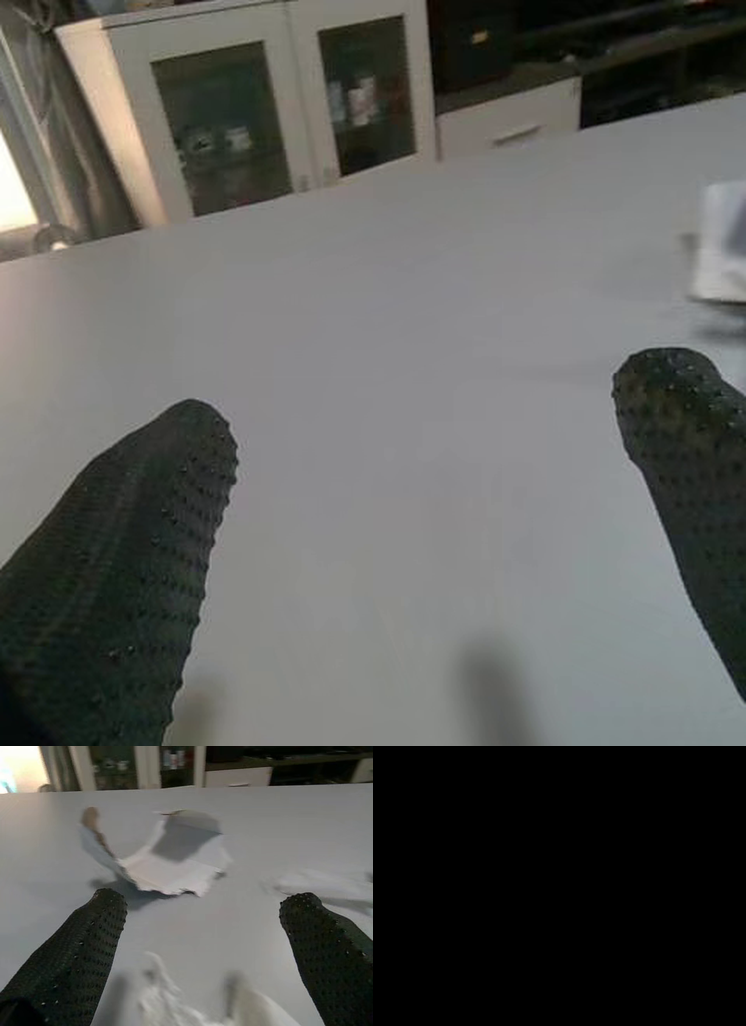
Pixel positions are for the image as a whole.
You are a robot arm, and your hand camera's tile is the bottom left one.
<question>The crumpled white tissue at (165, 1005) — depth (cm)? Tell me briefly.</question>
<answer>Around 14.9 cm.</answer>
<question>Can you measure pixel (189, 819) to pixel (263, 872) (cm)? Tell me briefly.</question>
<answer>11.0 cm or so.</answer>
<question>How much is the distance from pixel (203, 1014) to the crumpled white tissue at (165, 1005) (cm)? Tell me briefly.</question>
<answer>I'd say 2.4 cm.</answer>
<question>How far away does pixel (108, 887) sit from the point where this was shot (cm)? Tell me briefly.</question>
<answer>Around 25.8 cm.</answer>
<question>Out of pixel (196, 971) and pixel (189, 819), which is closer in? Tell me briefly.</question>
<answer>Pretty sure it's pixel (196, 971).</answer>
